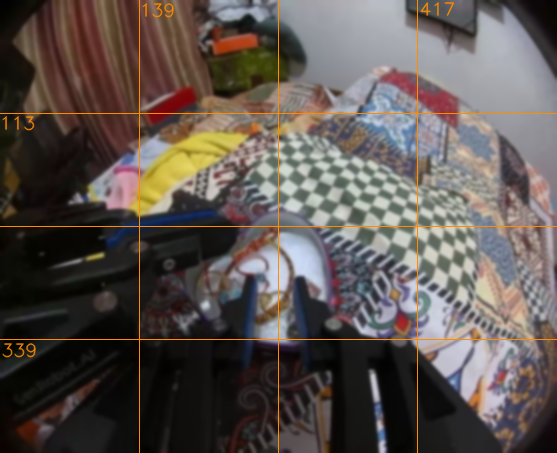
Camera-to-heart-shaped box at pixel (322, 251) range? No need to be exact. 15 centimetres
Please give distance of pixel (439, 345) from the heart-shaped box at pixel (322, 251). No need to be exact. 12 centimetres
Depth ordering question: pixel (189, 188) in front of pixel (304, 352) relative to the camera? nope
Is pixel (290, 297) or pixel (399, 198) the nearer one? pixel (290, 297)
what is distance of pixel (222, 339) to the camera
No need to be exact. 7 centimetres
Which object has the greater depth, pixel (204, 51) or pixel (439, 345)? pixel (204, 51)
